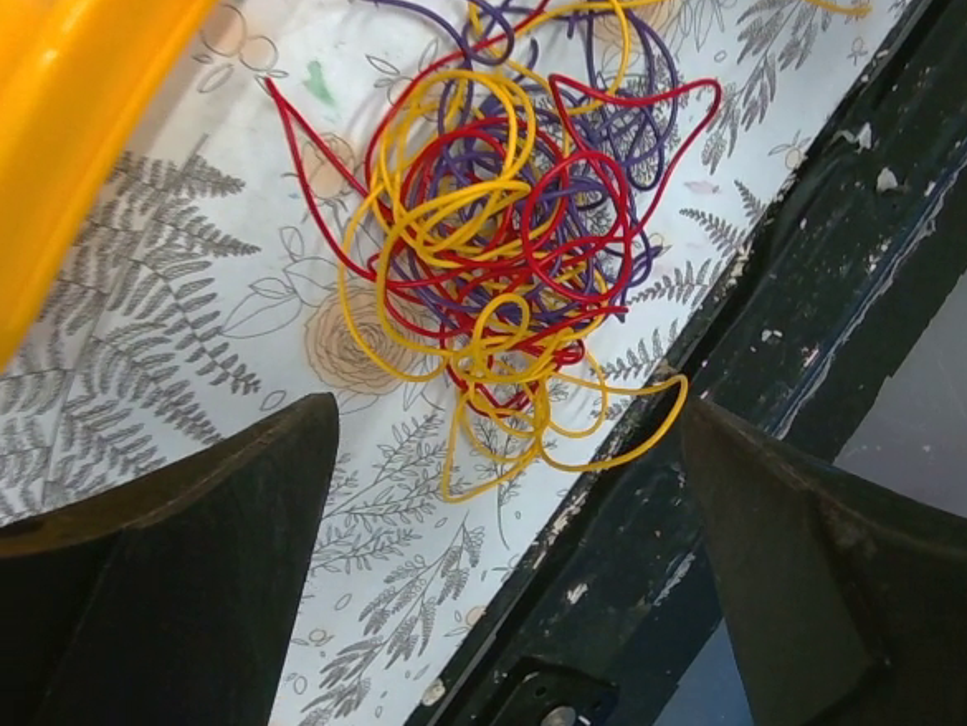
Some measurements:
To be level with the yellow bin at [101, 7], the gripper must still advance 4.8 centimeters.
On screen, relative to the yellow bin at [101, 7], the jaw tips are lower.
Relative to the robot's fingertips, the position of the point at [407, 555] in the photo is lower.
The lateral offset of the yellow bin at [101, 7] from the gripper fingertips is 8.1 centimeters left.
